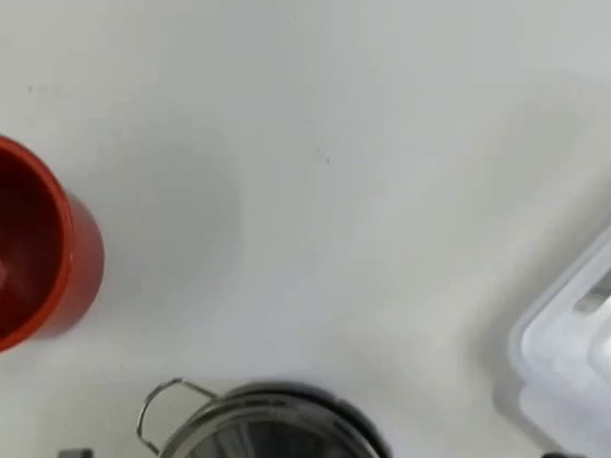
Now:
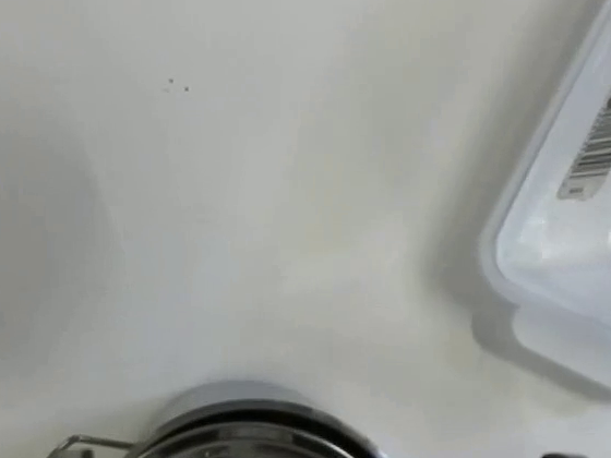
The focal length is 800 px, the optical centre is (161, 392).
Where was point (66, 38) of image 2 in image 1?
[252, 98]
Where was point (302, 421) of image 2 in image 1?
[346, 414]
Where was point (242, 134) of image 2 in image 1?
[361, 202]
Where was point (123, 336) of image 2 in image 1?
[229, 325]
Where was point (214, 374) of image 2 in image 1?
[288, 371]
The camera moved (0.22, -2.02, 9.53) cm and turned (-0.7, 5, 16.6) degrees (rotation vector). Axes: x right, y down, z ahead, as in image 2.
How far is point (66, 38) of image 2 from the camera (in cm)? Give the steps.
In image 1: (252, 98)
Lens distortion: small
With the camera's turn undone = (252, 98) rotated by (0.7, -5, -16.6) degrees = (94, 84)
Shift in y = 84 - 38 = 46 px
Pixels from centre = 84 - 392 = -308 px
Depth = (focal length × move down - pixels from centre × move ahead) / shift = (800 × (-2.02) - (-308) × 9.53) / 46 = (-1616 - (-2935.24)) / 46 = 1319.24 / 46 = 28.7 cm
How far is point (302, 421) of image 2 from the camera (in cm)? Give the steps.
In image 1: (346, 414)
Lens distortion: small
With the camera's turn undone = (346, 414) rotated by (0.7, -5, -16.6) degrees = (272, 361)
Shift in y = 361 - 421 = -60 px
Pixels from centre = 361 - 392 = -31 px
Depth = (focal length × move down - pixels from centre × move ahead) / shift = (800 × (-2.02) - (-31) × 9.53) / (-60) = (-1616 - (-295.43)) / (-60) = -1320.57 / (-60) = 22.0 cm
